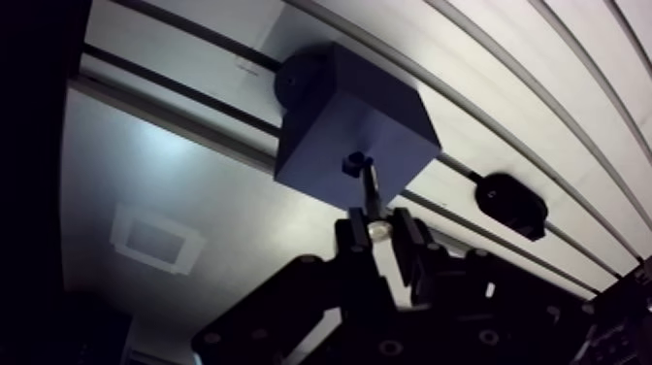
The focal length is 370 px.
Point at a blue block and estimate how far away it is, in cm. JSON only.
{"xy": [356, 111], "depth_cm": 19.5}
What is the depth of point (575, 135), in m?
0.281
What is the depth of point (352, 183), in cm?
23.1
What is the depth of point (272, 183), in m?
0.311
